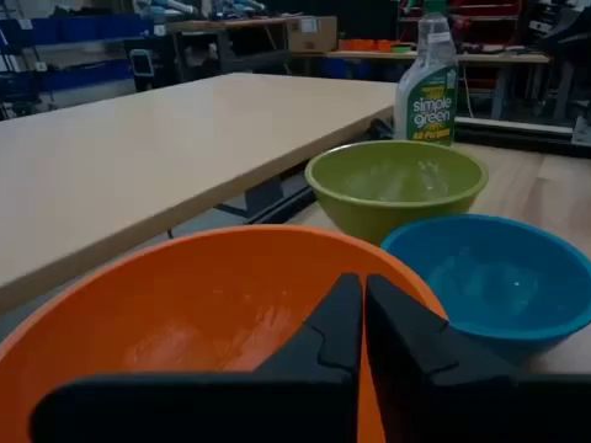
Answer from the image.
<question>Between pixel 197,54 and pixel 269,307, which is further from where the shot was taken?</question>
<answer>Pixel 197,54</answer>
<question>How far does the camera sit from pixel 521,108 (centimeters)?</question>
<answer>322.1 centimetres</answer>
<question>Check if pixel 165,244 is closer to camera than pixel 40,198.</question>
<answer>Yes</answer>
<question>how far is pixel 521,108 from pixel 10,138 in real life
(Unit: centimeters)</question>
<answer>354.3 centimetres</answer>
